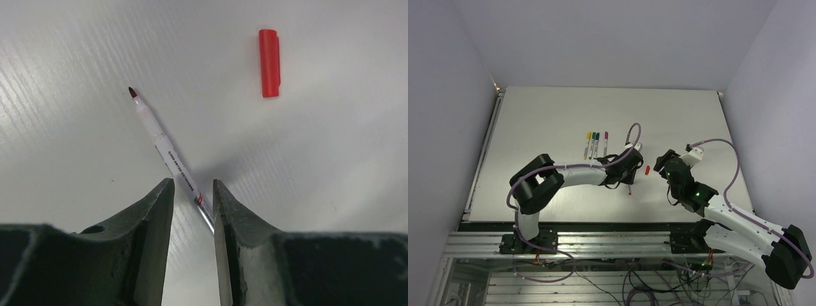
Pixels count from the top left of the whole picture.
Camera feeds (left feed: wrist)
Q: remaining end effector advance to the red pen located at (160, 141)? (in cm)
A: 2.9
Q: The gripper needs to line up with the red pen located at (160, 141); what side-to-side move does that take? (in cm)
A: 3.0 left
